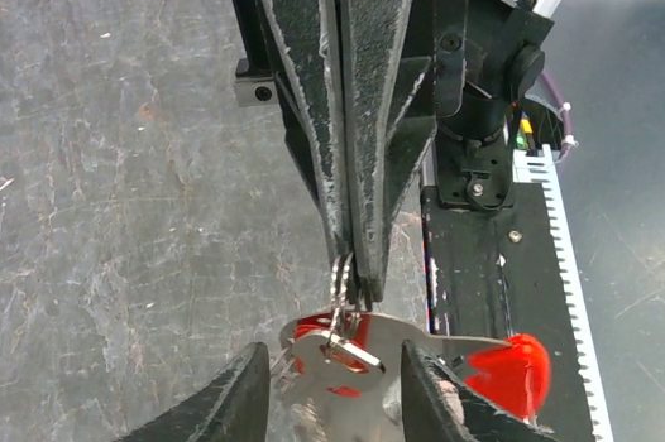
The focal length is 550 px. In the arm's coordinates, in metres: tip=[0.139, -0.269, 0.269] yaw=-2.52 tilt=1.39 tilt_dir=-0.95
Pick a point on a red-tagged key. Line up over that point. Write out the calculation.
Red-tagged key: at (511, 378)
Where the gripper would land: (332, 352)
Gap right in the picture ≈ 0.055 m
Gap up in the picture ≈ -0.001 m
Picture right, in the arm's axes = (cos(yaw), sin(yaw)) = (cos(-2.52), sin(-2.52)) = (-0.813, -0.582)
Picture up, in the arm's axes = (-sin(yaw), cos(yaw)) = (0.582, -0.813)
Move = gap right · picture right + gap up · picture up = 0.055 · (-0.813, -0.582) + (-0.001) · (0.582, -0.813) = (-0.045, -0.031) m
Target = tip + move = (0.139, -0.269) + (-0.045, -0.031) = (0.094, -0.300) m
Length of the move = √((-0.045)² + (-0.031)²) = 0.055 m
Lined up before the move (within 0.02 m)? 0.055 ≥ 0.02, so no
